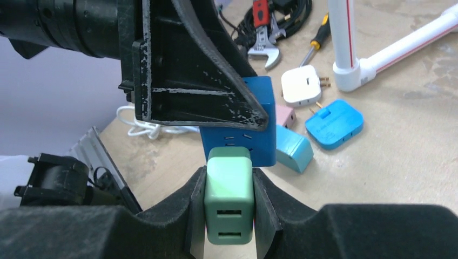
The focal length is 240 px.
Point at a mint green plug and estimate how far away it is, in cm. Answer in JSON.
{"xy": [229, 192], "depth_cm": 11.5}
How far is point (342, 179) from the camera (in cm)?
28.3
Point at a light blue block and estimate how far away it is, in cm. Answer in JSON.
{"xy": [295, 151], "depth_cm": 27.8}
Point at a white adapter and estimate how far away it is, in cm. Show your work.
Pixel: (301, 81)
Endpoints: (282, 89), (320, 82)
Size in the image = sqrt((320 - 282)**2 + (89 - 82)**2) = 39 px
Physical size ~ 5.8 cm
Depth = focal length * physical size / size in the image = 240 * 5.8 / 39 = 35.7 cm
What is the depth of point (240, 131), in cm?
17.9
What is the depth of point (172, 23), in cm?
12.9
